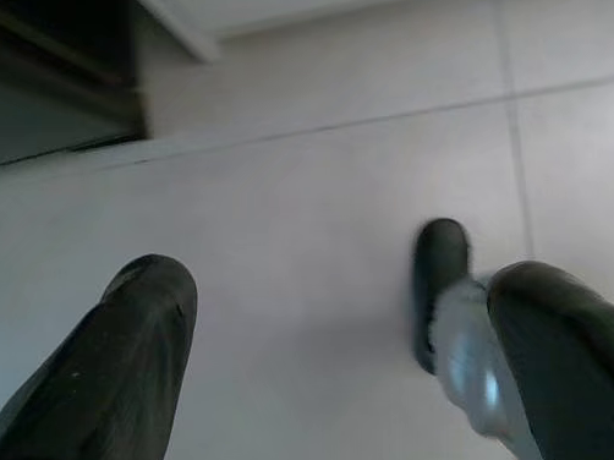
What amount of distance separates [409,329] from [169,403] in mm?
549

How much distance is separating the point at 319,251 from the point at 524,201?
0.250 metres

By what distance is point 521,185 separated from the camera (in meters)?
0.587

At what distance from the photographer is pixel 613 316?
72 mm

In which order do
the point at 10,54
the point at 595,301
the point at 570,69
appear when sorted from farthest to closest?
the point at 570,69
the point at 10,54
the point at 595,301

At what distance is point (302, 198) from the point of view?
0.613 metres

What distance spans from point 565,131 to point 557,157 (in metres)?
0.030

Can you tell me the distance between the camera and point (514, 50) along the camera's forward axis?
1.892 ft

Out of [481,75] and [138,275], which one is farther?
[481,75]

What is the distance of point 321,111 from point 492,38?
214mm

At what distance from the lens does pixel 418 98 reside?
23.27 inches

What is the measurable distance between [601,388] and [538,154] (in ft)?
1.897

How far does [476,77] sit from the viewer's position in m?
0.583

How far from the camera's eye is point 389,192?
60.2 centimetres

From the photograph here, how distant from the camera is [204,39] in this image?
0.577 m

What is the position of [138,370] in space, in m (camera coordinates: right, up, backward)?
(-0.023, -0.019, -0.069)

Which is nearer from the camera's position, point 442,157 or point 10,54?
point 10,54

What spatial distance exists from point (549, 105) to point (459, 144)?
111mm

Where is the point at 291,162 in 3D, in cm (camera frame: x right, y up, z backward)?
(-1.9, 8.2, -61.4)

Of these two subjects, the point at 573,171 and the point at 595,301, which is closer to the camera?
the point at 595,301

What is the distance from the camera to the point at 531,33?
0.575 m

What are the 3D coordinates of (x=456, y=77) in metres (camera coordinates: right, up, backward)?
(0.175, 0.177, -0.585)

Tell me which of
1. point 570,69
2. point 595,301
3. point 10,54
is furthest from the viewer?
point 570,69
